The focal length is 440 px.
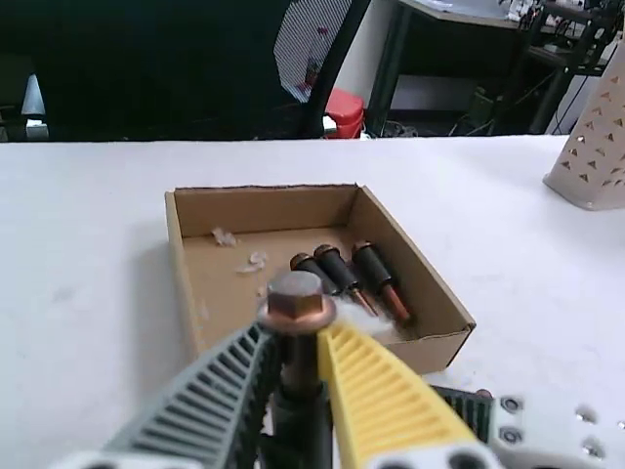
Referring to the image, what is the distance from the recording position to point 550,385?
0.978 feet

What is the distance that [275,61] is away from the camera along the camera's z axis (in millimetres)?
673

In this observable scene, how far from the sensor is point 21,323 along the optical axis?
0.288 meters

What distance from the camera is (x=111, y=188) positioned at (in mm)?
438

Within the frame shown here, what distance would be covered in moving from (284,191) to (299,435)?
26.2cm

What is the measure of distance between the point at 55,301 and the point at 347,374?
281 millimetres

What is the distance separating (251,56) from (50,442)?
0.575m

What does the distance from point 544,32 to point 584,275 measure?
1.892 m

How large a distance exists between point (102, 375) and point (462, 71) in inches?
97.09

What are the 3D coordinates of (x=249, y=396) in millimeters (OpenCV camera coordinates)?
(-14, 34, 96)

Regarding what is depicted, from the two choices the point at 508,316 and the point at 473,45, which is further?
the point at 473,45

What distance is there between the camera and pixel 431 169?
22.27 inches

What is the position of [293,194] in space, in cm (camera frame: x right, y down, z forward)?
(-1.7, -3.6, 37.7)

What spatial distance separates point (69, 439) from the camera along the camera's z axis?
0.229 meters

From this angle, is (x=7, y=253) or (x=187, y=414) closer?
(x=187, y=414)

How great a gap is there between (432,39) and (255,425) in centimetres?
241.6

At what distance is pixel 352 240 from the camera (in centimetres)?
40.0

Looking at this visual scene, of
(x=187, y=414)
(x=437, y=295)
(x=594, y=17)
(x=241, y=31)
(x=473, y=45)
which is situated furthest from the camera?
(x=473, y=45)

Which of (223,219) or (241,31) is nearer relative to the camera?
(223,219)

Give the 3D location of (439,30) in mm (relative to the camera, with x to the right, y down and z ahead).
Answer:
(627, -1015, 2186)

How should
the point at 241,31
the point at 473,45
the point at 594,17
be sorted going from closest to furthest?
the point at 241,31 < the point at 594,17 < the point at 473,45

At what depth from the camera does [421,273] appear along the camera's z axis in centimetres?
31.8

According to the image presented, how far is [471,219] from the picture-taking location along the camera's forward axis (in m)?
0.471
